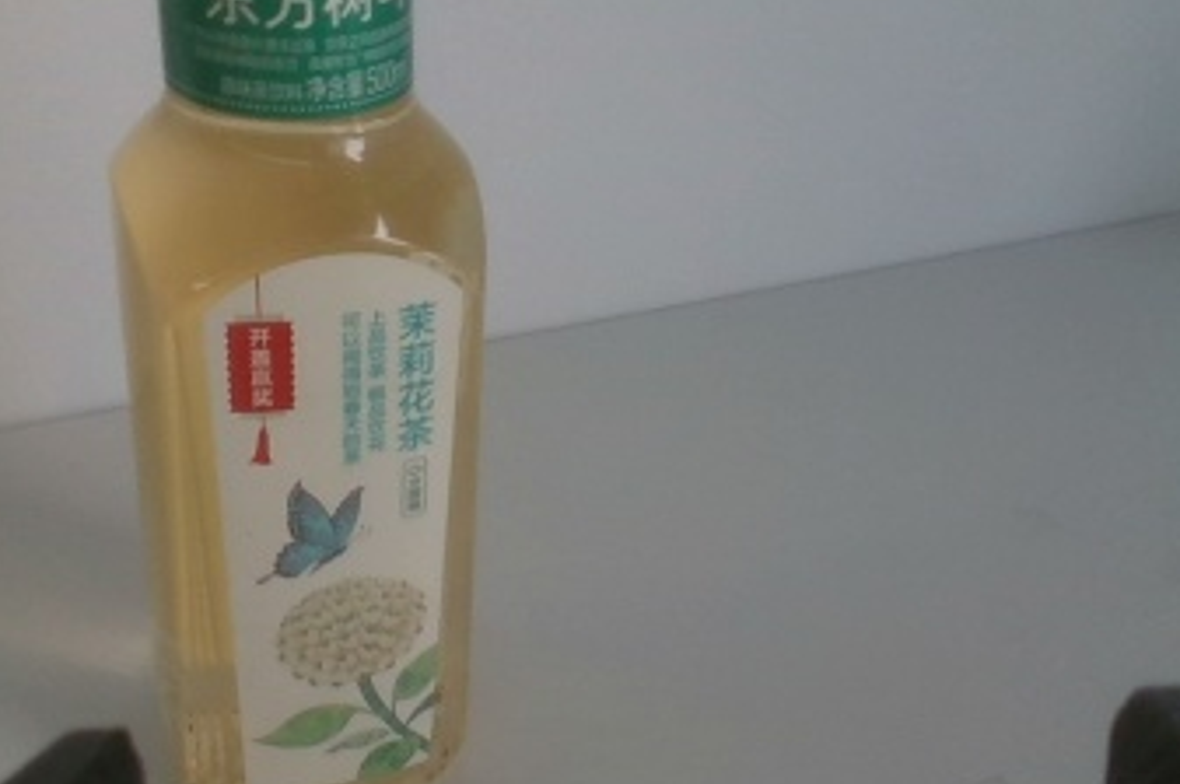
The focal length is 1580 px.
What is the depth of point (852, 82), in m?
0.488
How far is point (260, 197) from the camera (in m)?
0.254
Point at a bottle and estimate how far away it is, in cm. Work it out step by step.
Location: (295, 194)
Endpoints: (127, 309), (479, 280)
Apparent size = √((479 - 127)² + (309 - 280)²) = 353 px
Physical size ≈ 5.9 cm
Depth = focal length × physical size / apparent size = 1580 × 5.9 / 353 = 26.4 cm
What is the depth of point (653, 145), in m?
0.469
